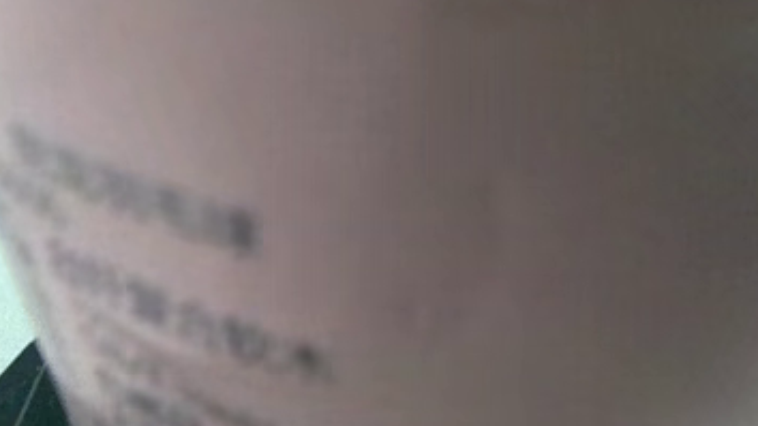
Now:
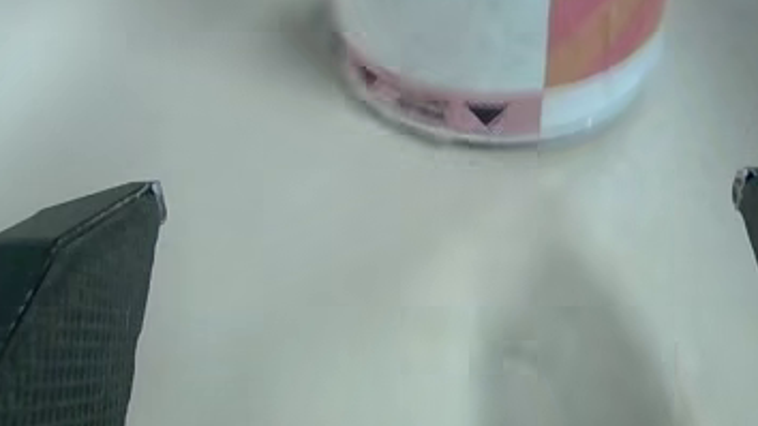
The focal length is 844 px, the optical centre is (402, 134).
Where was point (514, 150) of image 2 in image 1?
out of view
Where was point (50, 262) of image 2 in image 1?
on the gripper
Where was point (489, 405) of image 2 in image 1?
out of view
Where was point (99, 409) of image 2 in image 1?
on the gripper
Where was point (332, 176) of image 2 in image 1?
out of view
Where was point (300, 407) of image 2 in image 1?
out of view
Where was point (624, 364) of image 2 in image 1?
out of view
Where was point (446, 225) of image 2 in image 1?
out of view
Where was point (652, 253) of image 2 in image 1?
out of view
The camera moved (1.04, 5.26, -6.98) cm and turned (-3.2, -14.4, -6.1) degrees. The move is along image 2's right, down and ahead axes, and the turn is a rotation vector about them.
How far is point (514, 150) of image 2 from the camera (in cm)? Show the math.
Match in image 1: out of view, so can't triangulate
Estimated depth ≈ 15.6 cm
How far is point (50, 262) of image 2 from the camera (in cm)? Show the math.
Match in image 1: it moves with the camera, so can't triangulate
Estimated depth ≈ 7.3 cm
